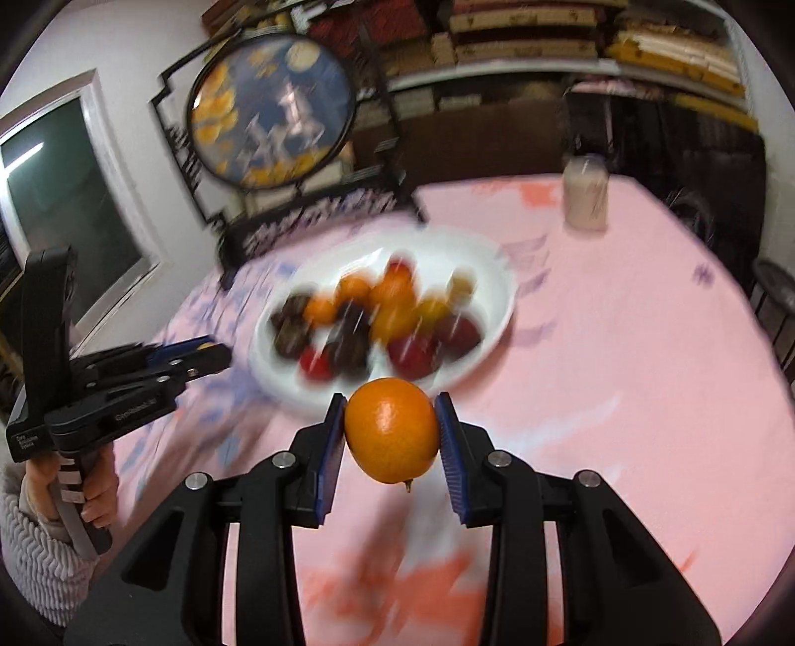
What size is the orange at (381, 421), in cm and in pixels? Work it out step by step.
Real size ≈ 3.9 cm
Edge pixels: (352, 394), (431, 466)
Size in the image = sqrt((431 - 352)^2 + (466 - 394)^2) = 107 px
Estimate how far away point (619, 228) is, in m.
0.317
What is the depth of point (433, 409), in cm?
10.8
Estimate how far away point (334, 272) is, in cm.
37.4
